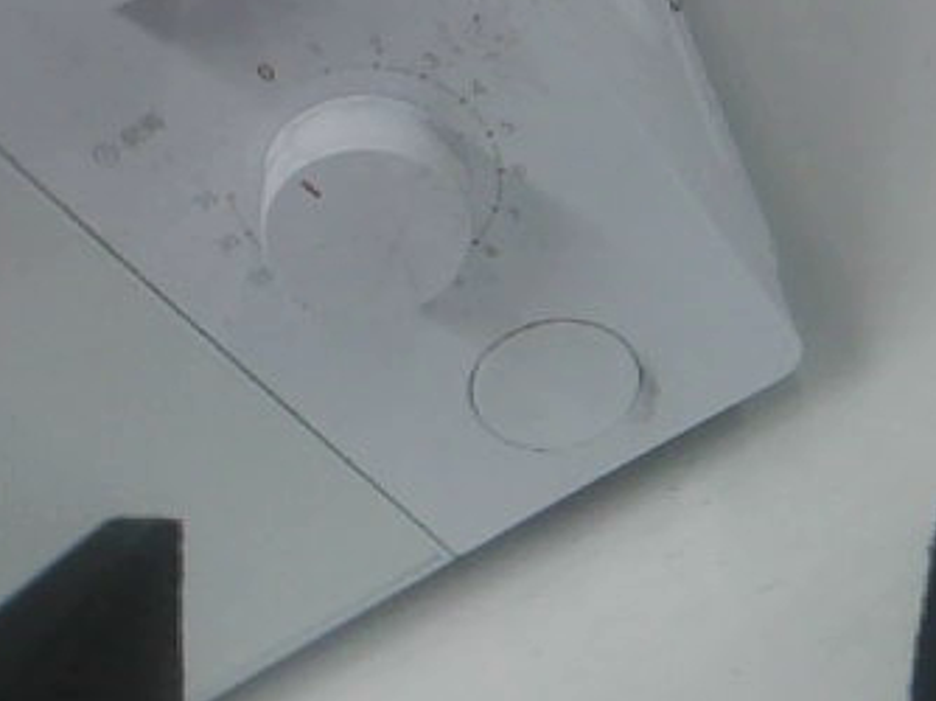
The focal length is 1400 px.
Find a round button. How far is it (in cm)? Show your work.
Position in the image: (556, 382)
Edges: (469, 385), (645, 385)
Size in pixels = 645 - 469 = 176 px
Real size ≈ 3.6 cm
Distance from the camera = focal length · real size / size in pixels = 1400 · 3.6 / 176 = 28.6 cm
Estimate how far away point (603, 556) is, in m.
0.313
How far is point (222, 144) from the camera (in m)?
0.245
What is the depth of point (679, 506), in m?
0.310
